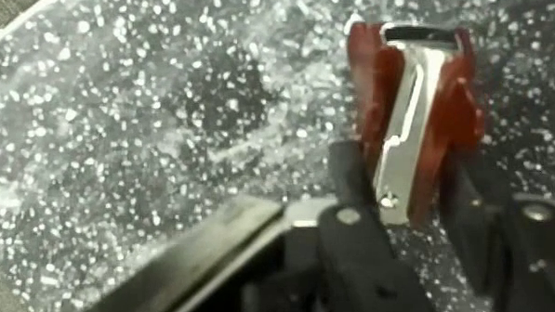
A straight line from the surface at (352, 116) to the surface at (275, 8) would be four centimetres long.
The z-distance from the camera to the surface at (155, 104) is nineteen centimetres.
The range from the camera to the surface at (275, 8) is eighteen centimetres.
